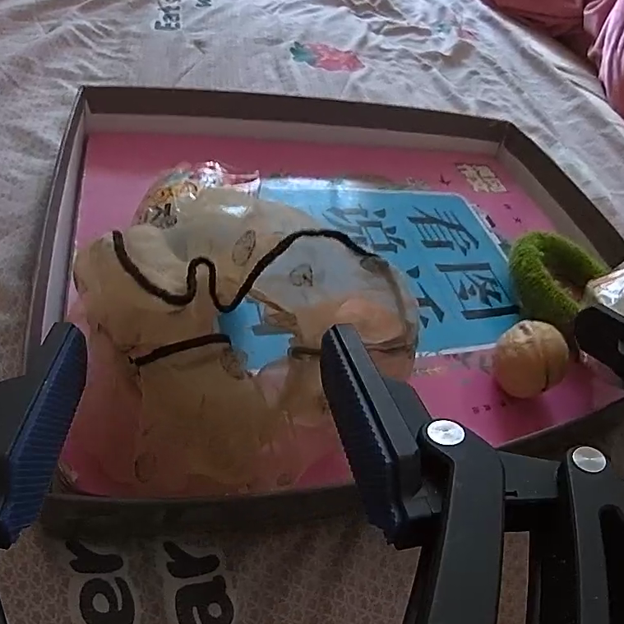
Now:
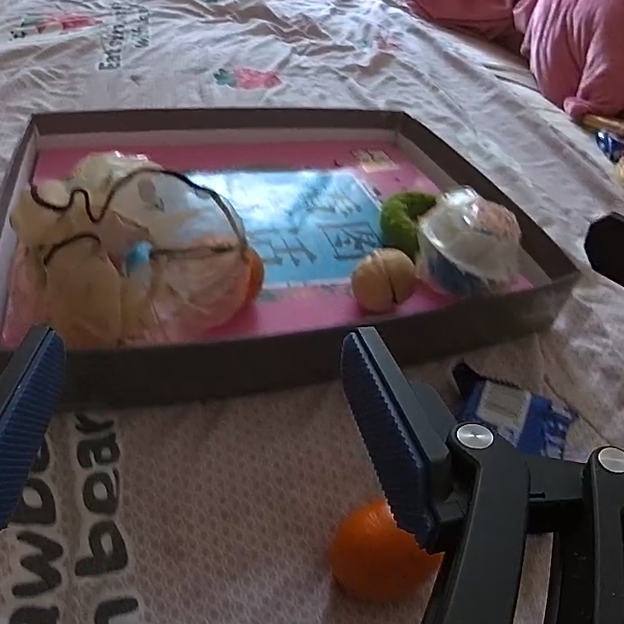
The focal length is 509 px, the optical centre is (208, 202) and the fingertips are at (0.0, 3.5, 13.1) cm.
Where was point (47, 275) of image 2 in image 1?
[140, 376]
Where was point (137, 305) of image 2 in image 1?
[265, 414]
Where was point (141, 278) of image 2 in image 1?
[272, 378]
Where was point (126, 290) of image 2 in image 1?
[251, 396]
